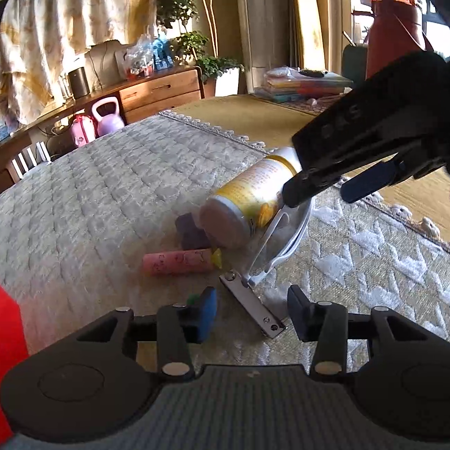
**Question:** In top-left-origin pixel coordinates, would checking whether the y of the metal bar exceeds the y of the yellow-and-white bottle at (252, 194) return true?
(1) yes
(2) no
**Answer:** (1)

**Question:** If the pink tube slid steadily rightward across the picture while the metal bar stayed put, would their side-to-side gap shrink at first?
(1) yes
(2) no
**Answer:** (1)

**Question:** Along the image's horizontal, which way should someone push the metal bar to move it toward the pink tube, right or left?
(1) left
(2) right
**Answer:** (1)

